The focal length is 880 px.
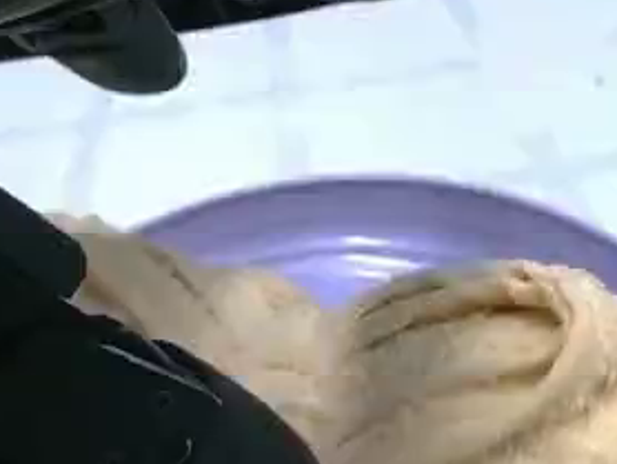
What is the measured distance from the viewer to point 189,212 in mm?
278

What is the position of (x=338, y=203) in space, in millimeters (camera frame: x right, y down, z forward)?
(9, -10, 284)

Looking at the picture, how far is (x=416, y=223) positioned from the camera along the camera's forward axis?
0.28 metres

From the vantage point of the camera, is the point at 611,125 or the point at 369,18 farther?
the point at 369,18

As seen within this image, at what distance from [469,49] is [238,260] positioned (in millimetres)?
181

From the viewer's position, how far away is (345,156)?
34.3 cm

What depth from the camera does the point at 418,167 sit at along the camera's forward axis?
1.080ft

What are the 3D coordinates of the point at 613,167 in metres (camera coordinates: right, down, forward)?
(0.106, -0.023, 0.309)

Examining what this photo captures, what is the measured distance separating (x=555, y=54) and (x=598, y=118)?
0.186ft

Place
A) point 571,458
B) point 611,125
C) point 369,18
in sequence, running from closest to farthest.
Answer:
point 571,458 → point 611,125 → point 369,18

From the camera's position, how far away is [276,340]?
0.19 meters

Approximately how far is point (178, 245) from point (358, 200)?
59 mm

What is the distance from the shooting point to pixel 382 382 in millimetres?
174

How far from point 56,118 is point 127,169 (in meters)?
0.07

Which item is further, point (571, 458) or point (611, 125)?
point (611, 125)

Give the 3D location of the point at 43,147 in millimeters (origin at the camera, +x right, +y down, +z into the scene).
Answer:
(-120, -38, 389)

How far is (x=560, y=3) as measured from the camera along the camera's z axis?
0.42 m

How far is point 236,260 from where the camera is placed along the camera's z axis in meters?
0.28

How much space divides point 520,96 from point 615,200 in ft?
0.26

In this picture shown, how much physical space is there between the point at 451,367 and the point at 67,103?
306mm

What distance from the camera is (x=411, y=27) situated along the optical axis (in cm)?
42.8

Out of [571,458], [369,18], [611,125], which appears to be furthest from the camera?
[369,18]

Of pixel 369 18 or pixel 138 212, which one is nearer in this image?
pixel 138 212
